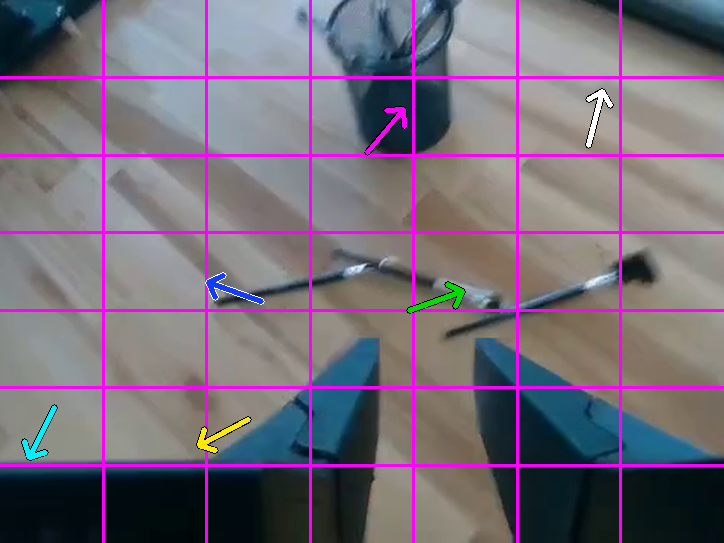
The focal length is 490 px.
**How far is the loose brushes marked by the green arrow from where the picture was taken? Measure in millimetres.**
349

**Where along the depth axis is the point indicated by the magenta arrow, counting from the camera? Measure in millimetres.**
363

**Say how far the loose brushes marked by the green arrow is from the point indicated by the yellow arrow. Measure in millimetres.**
211

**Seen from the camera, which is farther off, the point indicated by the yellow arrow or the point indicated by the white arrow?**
point indicated by the white arrow

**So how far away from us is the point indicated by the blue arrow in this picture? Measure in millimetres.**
394

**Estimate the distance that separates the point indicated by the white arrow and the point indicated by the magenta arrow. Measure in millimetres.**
174

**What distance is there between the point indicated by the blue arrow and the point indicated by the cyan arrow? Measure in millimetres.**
176

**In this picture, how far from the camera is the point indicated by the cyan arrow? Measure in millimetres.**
363

